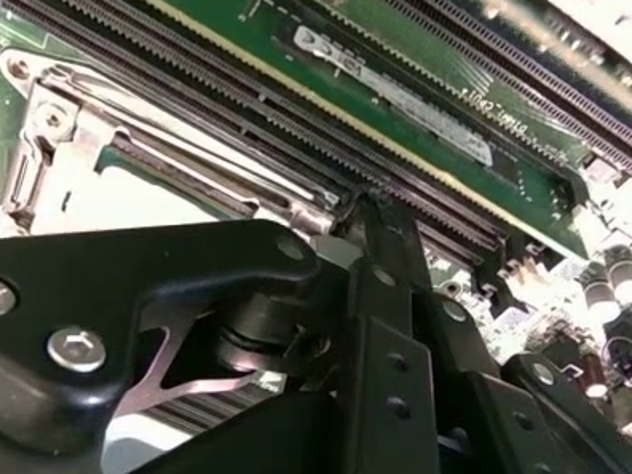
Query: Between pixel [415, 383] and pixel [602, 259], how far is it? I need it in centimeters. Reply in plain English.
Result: They're about 10.2 centimeters apart.
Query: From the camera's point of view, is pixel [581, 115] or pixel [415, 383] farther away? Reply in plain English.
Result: Pixel [581, 115] is the farther one.
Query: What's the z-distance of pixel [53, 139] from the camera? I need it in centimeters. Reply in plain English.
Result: The camera is 16.4 centimeters from pixel [53, 139].
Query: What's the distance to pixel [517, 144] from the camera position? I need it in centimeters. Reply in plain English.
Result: 15.0 centimeters, roughly.
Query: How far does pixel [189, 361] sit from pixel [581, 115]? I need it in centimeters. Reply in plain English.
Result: approx 9.5 centimeters
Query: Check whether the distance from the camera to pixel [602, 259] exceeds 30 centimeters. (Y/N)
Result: N
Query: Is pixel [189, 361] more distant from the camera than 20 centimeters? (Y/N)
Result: N
